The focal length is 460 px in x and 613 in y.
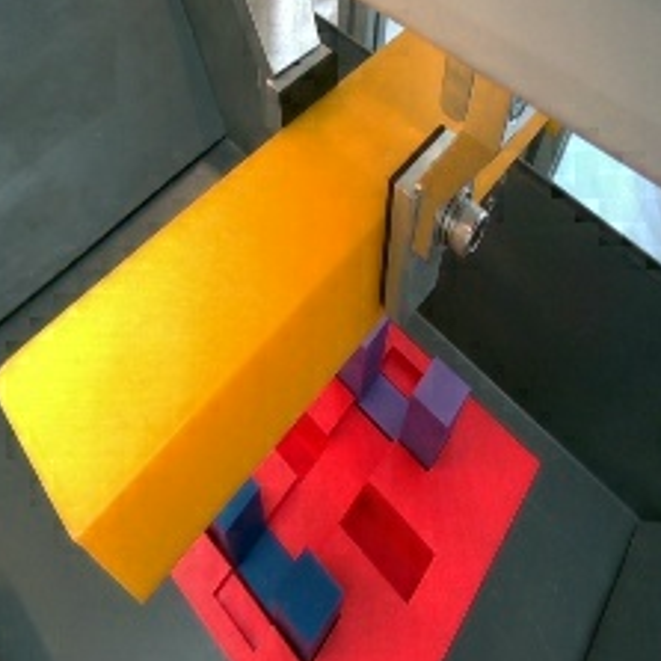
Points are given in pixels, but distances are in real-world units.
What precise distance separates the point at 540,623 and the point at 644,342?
0.181m

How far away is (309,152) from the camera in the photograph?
123 millimetres

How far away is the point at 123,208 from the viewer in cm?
51.5

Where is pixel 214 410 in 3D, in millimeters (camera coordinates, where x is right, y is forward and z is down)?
(-24, 95, 12)

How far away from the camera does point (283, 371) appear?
10.9 centimetres

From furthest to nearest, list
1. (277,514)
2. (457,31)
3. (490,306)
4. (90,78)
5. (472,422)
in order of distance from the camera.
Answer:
(90,78), (490,306), (472,422), (277,514), (457,31)

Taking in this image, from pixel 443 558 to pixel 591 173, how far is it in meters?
0.334

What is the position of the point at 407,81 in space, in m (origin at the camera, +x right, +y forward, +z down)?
(0.023, 0.139, -0.056)

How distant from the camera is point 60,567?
36.4 centimetres

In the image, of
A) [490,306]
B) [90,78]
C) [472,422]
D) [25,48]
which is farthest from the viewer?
[90,78]

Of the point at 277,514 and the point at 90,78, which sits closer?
the point at 277,514

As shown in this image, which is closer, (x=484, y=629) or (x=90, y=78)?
(x=484, y=629)

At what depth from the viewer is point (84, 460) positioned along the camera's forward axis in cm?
8.6

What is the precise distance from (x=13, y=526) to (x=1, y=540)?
0.011 meters

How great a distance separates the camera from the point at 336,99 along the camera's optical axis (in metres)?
0.132

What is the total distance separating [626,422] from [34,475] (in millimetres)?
497

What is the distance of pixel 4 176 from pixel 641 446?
607 millimetres

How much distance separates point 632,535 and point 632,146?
0.430 m

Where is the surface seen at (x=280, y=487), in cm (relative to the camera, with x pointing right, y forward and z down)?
(-3.7, 34.3, 8.8)

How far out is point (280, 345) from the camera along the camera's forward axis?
0.338ft

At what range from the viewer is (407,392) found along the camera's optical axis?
1.289 ft

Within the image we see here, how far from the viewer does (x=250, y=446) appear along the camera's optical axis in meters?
0.112

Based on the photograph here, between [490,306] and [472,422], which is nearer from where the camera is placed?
[472,422]
